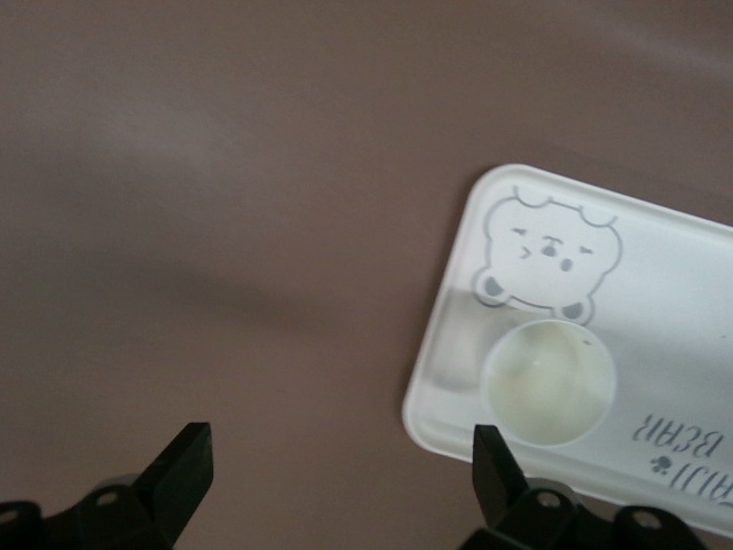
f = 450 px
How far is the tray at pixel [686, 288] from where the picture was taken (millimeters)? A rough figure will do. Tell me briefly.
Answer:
327 mm from the camera.
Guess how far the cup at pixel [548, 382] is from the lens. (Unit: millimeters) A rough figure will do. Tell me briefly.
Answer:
The depth is 335 mm.
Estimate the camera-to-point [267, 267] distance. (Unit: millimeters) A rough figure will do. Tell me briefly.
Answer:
Maybe 335 mm.
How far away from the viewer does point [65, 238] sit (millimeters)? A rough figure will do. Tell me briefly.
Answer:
Somewhere near 337 mm.
